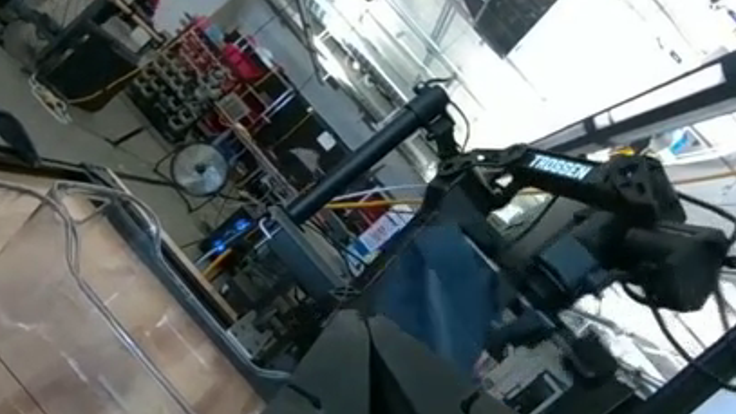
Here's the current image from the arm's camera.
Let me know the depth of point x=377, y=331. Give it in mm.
96
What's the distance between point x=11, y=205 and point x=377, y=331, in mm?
324
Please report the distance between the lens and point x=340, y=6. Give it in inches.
171.9
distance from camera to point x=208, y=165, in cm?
400.6
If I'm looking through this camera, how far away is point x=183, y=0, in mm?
4196
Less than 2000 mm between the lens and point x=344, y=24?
No.
